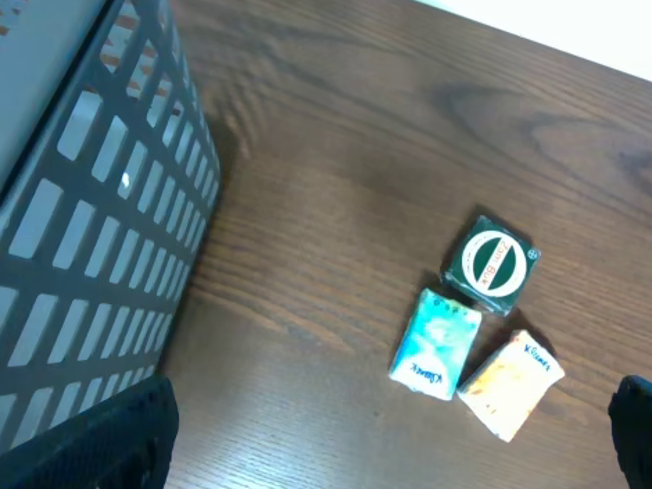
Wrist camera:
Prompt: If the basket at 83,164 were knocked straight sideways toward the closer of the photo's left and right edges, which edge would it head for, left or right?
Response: Left

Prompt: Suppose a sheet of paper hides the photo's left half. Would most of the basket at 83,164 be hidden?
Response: Yes

